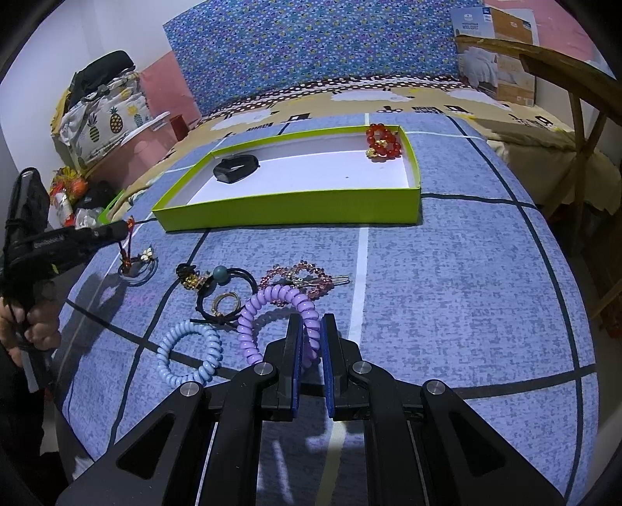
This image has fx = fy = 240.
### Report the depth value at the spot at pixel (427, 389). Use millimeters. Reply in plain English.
Along the camera's viewing axis, the spot at pixel (427, 389) is 60 mm out.

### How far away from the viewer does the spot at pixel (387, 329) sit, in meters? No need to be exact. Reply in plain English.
The spot at pixel (387, 329) appears at a camera distance of 0.13 m.

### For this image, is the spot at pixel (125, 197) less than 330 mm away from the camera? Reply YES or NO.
NO

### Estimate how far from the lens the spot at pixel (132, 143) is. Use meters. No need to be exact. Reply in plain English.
The estimated depth of the spot at pixel (132, 143) from the camera is 0.79 m.

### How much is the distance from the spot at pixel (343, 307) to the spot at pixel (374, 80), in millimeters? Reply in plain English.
The straight-line distance between the spot at pixel (343, 307) and the spot at pixel (374, 80) is 1362 mm.

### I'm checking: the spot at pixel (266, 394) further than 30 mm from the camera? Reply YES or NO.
YES

